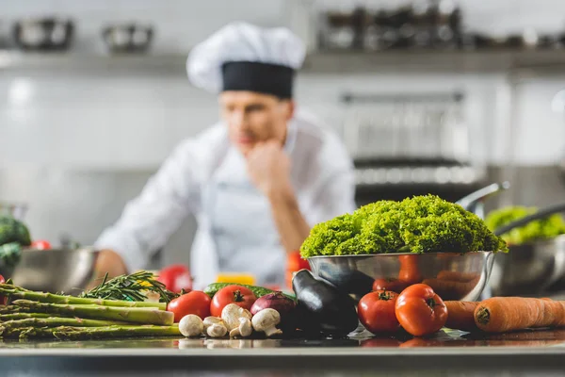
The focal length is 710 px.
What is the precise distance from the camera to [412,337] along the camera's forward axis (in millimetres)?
1036

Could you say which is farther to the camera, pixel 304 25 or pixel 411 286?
pixel 304 25

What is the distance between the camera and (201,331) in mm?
1090

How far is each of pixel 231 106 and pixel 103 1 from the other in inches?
81.2

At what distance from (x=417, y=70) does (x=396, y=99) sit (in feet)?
0.78

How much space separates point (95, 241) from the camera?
4.89 meters

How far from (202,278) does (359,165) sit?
51.8 inches

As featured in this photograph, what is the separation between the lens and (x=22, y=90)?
16.6ft

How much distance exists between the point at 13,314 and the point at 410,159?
11.7 ft

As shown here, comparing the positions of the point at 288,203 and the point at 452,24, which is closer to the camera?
the point at 288,203

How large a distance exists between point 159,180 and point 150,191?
101 mm

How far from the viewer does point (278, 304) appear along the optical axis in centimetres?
111

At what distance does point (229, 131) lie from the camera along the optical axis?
3.65m

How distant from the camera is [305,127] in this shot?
407cm

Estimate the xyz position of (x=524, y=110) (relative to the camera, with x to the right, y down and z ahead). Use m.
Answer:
(1.66, -0.53, 4.90)

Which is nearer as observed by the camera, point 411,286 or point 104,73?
point 411,286

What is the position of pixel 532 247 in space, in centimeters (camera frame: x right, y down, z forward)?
(63, 15, 181)

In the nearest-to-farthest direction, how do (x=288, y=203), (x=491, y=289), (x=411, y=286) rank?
(x=411, y=286) < (x=491, y=289) < (x=288, y=203)

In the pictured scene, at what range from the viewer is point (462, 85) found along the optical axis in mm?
4836

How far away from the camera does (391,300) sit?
1.08 metres

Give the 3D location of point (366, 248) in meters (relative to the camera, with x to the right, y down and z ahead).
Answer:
(0.13, 0.10, 1.14)

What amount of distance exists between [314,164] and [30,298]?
300 centimetres

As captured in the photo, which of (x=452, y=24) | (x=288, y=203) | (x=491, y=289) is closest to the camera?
(x=491, y=289)
